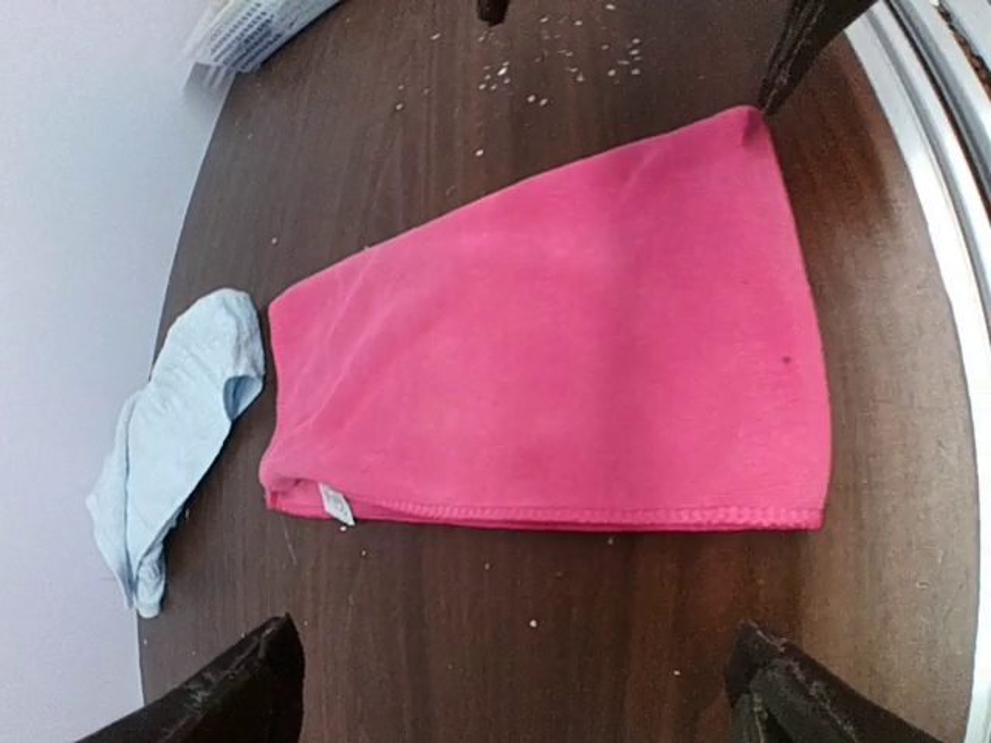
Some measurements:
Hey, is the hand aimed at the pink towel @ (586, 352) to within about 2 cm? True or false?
false

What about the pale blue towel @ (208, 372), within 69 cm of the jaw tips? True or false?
true

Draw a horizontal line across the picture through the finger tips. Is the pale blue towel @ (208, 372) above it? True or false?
true

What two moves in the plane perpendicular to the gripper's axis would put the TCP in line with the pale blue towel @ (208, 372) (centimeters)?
left: 22.6 cm, down: 4.3 cm

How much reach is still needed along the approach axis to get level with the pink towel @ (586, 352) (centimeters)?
about 11.6 cm

